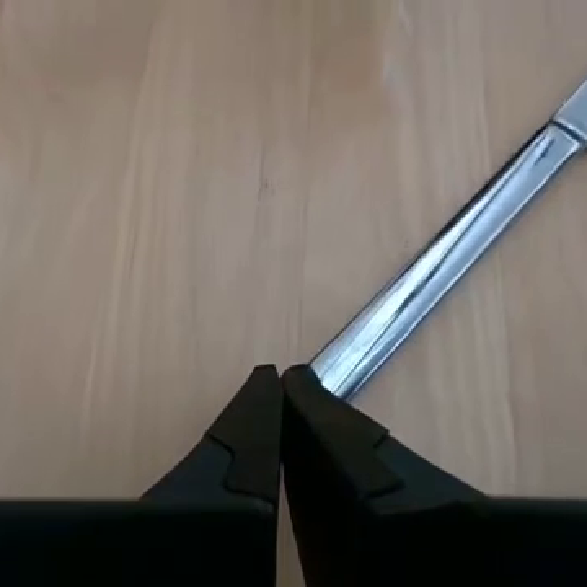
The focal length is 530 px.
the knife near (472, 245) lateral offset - 4.3 cm to the right
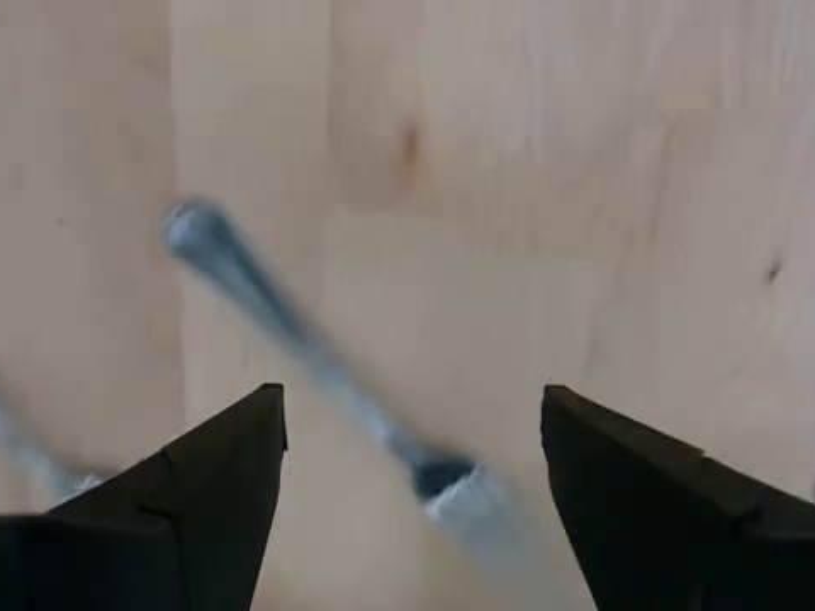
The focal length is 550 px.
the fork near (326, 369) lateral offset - 2.4 cm to the left
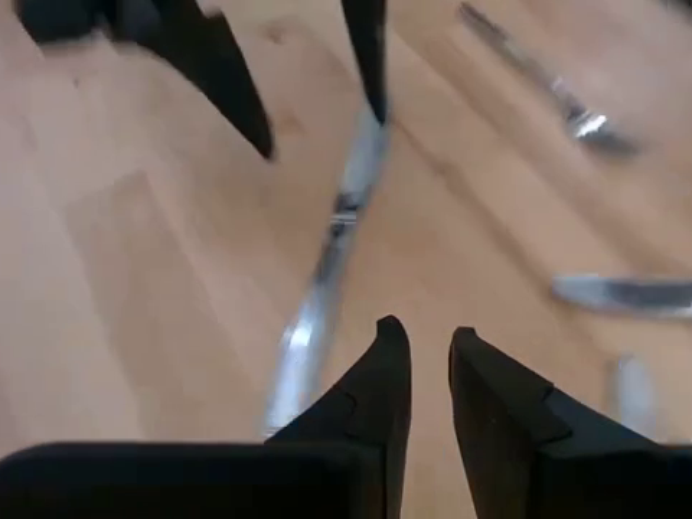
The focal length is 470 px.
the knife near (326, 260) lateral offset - 4.6 cm to the left
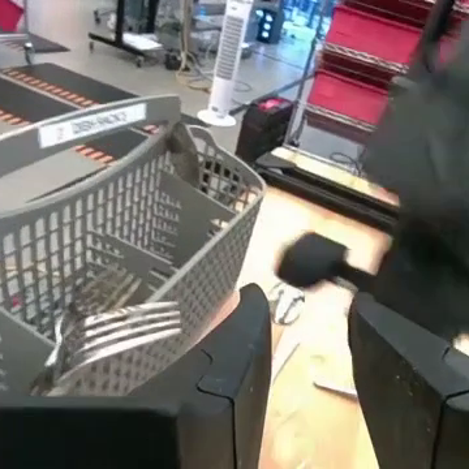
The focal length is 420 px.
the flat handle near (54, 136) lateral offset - 14.0 cm to the left
